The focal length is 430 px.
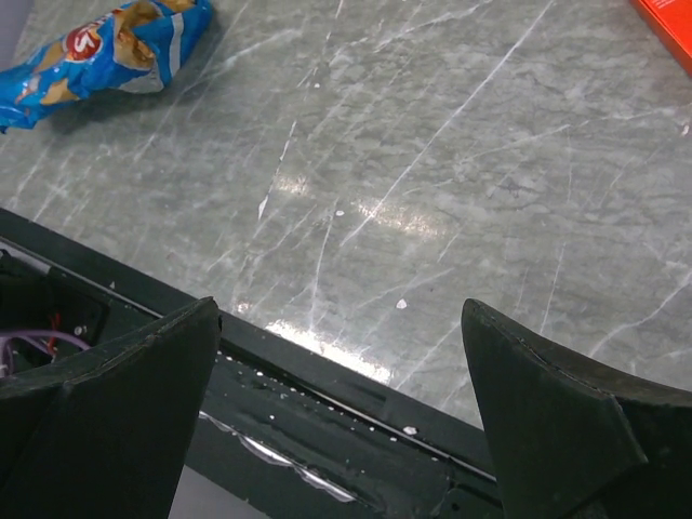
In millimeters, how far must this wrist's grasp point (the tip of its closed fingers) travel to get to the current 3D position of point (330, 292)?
257

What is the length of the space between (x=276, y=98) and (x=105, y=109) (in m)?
0.252

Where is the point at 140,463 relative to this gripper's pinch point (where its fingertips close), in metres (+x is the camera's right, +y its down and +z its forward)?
(-0.044, 0.029, -0.053)

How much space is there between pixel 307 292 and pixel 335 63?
239 mm

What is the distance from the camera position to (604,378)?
0.259 feet

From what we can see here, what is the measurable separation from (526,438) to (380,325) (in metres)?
0.292

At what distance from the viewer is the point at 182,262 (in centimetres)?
46.8

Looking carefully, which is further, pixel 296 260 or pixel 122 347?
pixel 296 260

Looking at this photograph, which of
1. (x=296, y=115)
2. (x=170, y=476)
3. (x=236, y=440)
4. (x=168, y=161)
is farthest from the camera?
(x=168, y=161)

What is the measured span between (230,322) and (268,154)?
182mm

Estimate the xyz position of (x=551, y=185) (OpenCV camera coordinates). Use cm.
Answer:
(16.6, -6.1, 35.4)

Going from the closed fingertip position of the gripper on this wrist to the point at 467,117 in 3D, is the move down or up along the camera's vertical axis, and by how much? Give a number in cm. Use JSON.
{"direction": "up", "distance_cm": 14.7}

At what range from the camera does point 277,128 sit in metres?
0.452

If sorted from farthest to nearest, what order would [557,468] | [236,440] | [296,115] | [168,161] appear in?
1. [168,161]
2. [296,115]
3. [236,440]
4. [557,468]

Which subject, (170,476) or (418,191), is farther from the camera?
(418,191)

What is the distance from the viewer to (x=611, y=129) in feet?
1.136

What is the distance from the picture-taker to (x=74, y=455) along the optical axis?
0.074m

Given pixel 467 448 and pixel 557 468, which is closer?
pixel 557 468

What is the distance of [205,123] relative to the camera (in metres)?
0.485

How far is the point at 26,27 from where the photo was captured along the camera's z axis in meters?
0.623

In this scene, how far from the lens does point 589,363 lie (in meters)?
0.089

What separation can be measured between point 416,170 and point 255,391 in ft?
0.865

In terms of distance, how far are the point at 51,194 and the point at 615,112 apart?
65.1cm

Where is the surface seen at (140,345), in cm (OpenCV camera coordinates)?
(-5.0, 2.0, 9.8)

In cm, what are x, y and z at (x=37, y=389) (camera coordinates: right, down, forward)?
(-5.2, 2.2, 6.9)

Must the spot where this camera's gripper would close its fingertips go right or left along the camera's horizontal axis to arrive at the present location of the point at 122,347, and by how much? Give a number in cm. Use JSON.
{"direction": "left", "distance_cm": 4.8}

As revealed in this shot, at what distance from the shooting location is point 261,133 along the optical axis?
0.458m
